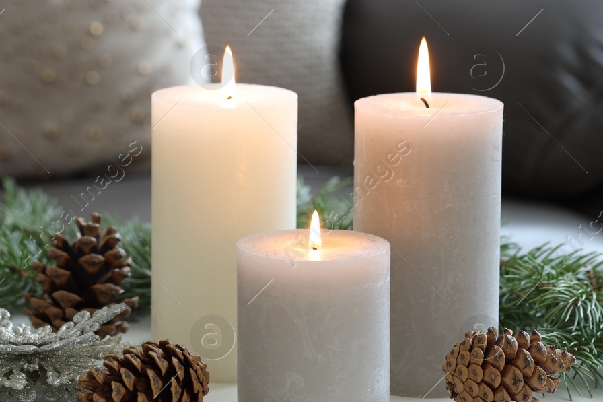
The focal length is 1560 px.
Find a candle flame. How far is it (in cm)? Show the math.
Location: (422, 73)
Endpoints: (422, 37), (426, 107)
Size in pixels = √((426 - 422)² + (107 - 37)²) = 70 px
Real size ≈ 3.3 cm
Distance = focal length · real size / size in pixels = 1560 · 3.3 / 70 = 73.5 cm
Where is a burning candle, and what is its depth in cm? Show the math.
Location: (431, 217)
Endpoints: (425, 39), (438, 394)
Size in pixels = √((438 - 425)² + (394 - 39)²) = 355 px
Real size ≈ 16.3 cm
Distance = focal length · real size / size in pixels = 1560 · 16.3 / 355 = 71.6 cm
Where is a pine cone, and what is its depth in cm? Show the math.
Location: (503, 371)
Endpoints: (444, 378), (575, 360)
Size in pixels = √((575 - 444)² + (378 - 360)²) = 132 px
Real size ≈ 5.8 cm
Distance = focal length · real size / size in pixels = 1560 · 5.8 / 132 = 68.5 cm
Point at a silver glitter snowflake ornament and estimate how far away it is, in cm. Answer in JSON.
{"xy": [16, 357], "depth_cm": 72.5}
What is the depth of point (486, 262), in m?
0.721
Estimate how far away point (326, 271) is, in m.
0.659
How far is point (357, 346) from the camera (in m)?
0.668
